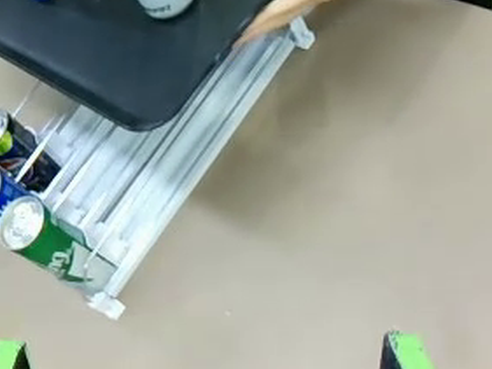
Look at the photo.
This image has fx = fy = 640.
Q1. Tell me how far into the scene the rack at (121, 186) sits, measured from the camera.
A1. 70.6 centimetres

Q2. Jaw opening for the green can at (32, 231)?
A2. 4.2 centimetres

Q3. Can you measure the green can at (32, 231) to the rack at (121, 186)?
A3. 17.3 centimetres

